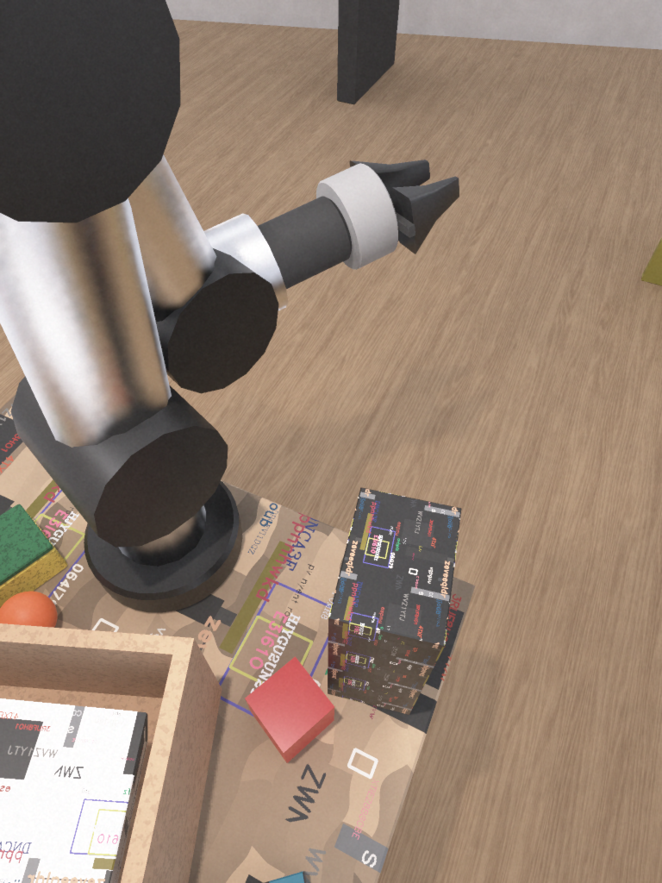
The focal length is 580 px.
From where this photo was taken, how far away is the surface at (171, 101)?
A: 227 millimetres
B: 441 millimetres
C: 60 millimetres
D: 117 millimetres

A

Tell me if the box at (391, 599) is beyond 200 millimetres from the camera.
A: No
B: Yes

B

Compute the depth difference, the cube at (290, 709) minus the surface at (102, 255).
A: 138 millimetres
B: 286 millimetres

A

